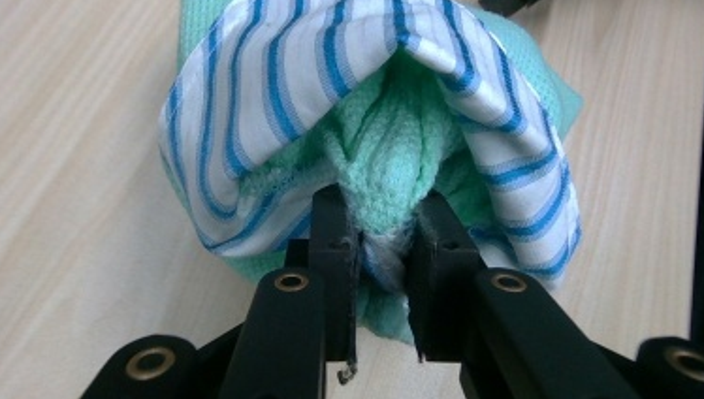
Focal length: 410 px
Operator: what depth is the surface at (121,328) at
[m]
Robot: About 0.16 meters
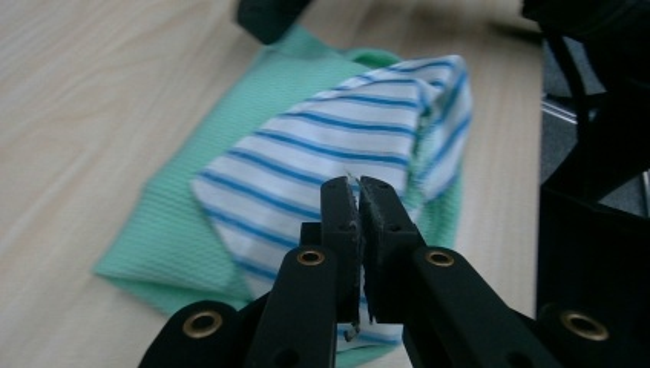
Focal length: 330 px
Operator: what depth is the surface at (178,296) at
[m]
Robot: About 0.13 meters
